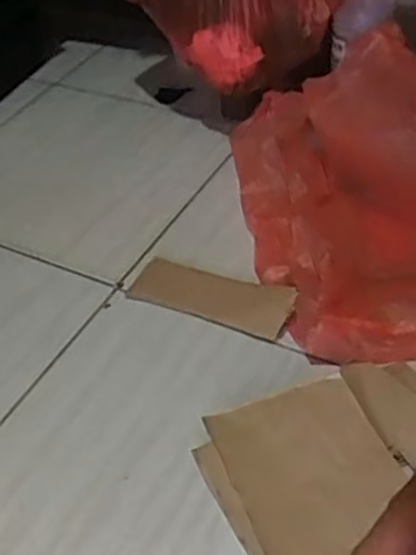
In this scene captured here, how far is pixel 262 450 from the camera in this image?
0.651 meters

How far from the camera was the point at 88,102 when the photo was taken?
3.637 feet

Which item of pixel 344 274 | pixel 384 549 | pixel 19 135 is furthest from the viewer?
pixel 19 135

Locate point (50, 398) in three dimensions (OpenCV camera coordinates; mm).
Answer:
(-165, 126, 718)

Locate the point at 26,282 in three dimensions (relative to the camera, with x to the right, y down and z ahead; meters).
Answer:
(-0.223, 0.006, 0.841)

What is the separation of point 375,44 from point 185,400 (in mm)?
474

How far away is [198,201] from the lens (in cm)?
93.3

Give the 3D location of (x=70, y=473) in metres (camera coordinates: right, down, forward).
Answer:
(-0.132, 0.188, 0.660)

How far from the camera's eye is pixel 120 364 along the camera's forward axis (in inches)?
29.37

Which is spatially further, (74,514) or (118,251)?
(118,251)

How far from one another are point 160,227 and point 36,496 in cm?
38.6

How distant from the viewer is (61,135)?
1.052m

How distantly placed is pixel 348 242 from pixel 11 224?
0.433 m

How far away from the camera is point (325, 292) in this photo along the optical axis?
28.58 inches

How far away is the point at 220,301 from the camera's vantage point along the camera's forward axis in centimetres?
79.3

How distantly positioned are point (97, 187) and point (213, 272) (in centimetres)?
21.5

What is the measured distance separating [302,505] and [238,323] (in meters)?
0.215

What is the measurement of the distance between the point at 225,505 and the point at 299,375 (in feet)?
0.545

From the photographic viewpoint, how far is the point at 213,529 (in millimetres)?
614

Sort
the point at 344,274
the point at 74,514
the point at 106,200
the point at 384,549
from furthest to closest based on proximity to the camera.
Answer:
the point at 106,200 > the point at 344,274 > the point at 74,514 > the point at 384,549

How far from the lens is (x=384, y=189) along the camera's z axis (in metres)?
0.797

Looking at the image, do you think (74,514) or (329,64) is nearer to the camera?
(74,514)
